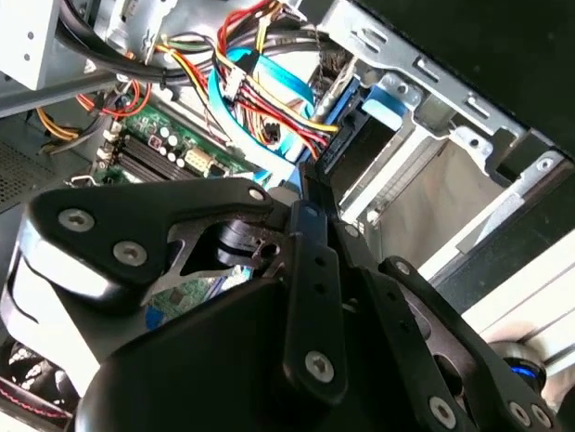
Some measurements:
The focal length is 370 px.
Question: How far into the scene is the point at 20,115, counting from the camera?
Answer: I'd say 34.8 centimeters.

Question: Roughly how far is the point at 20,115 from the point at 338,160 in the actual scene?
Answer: Looks like 34.4 centimeters.

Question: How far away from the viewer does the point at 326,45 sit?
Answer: Estimated at 22.1 centimeters.

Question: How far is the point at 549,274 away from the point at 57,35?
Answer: They're about 42.1 centimeters apart.

